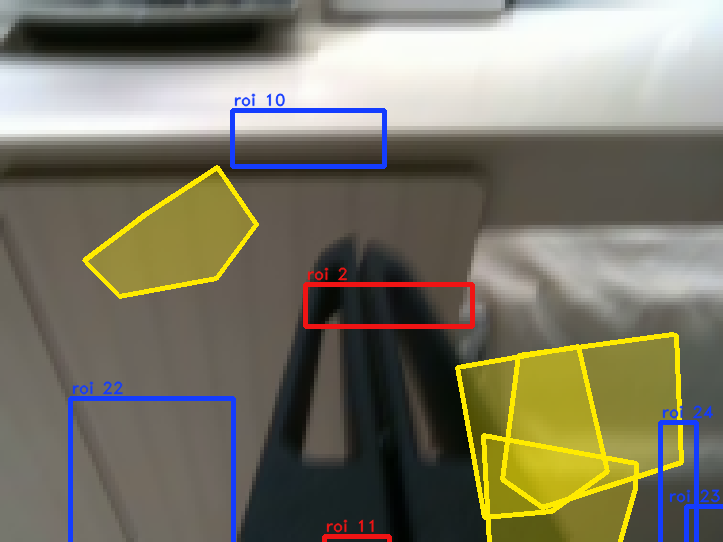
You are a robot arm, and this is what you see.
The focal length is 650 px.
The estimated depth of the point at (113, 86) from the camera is 546 mm.
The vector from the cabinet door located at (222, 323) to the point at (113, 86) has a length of 235 mm.
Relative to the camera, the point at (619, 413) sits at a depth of 897 mm.
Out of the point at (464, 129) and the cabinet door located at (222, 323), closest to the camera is the point at (464, 129).
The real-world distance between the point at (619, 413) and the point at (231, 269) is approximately 593 mm.
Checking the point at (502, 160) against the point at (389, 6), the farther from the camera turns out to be the point at (389, 6).
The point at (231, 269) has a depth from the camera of 574 mm.
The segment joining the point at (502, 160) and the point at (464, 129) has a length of 45 mm.
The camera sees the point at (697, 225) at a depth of 611 mm.
